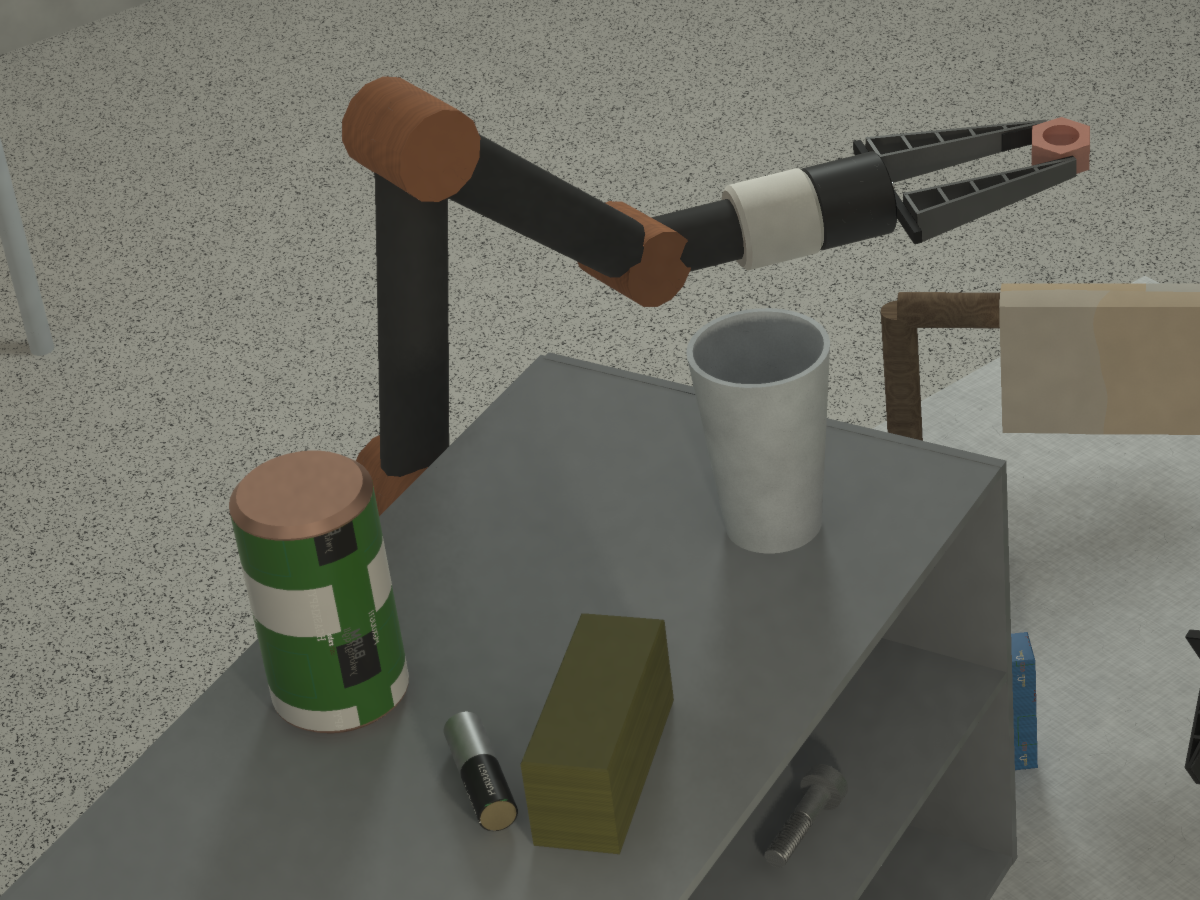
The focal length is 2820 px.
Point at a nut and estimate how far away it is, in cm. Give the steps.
Location: (1061, 142)
Edge pixels: (1032, 145), (1089, 145)
Apparent span = 1089 − 1032 = 57 px
True span ≈ 3.8 cm
Distance = focal length × true span / apparent span = 2820 × 3.8 / 57 = 188.0 cm
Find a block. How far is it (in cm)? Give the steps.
Location: (598, 733)
Edge pixels: (556, 847), (637, 618)
Apparent span = √((637 − 556)² + (847 − 618)²) = 243 px
True span ≈ 11.4 cm
Distance = focal length × true span / apparent span = 2820 × 11.4 / 243 = 132.3 cm
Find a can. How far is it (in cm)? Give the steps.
Location: (320, 590)
Edge pixels: (293, 453), (345, 731)
Apparent span = √((345 − 293)² + (731 − 453)²) = 283 px
True span ≈ 13.3 cm
Distance = focal length × true span / apparent span = 2820 × 13.3 / 283 = 132.5 cm
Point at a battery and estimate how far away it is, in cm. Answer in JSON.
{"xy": [480, 771], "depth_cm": 126.6}
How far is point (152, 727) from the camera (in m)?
2.736
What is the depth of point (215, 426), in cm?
315.4
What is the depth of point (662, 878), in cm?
122.4
